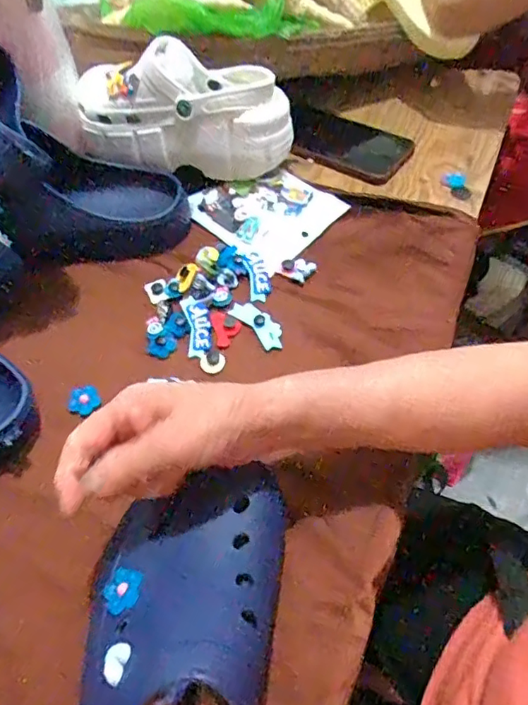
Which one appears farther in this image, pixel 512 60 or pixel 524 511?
pixel 524 511

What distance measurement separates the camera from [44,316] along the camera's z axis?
0.516 m

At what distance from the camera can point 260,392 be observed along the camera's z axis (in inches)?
13.00

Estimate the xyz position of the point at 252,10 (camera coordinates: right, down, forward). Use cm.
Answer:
(-1.2, -34.1, 56.0)

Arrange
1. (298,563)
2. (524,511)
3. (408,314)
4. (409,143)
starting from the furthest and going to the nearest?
(524,511) → (409,143) → (408,314) → (298,563)

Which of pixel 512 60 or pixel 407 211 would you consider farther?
pixel 512 60

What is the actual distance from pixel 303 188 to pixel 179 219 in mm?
132

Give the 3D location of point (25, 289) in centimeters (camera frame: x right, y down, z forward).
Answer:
(-21.5, -5.7, 50.5)

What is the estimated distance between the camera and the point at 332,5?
665 mm

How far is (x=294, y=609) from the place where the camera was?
367mm

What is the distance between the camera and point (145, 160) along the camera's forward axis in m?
0.598

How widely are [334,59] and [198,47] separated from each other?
0.156 metres

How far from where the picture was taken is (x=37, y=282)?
517 millimetres

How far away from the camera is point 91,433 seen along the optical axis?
0.315m

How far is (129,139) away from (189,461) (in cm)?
40.9

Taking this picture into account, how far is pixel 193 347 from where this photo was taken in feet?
1.620

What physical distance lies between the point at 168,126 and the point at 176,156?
0.103 ft

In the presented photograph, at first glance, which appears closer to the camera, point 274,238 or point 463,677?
point 463,677

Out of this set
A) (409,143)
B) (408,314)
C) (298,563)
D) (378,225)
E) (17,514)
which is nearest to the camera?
(298,563)

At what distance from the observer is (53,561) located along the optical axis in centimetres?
40.7

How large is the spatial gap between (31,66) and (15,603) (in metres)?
0.473

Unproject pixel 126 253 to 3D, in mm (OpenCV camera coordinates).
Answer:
(-139, -99, 567)

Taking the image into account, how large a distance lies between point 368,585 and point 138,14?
1.931ft
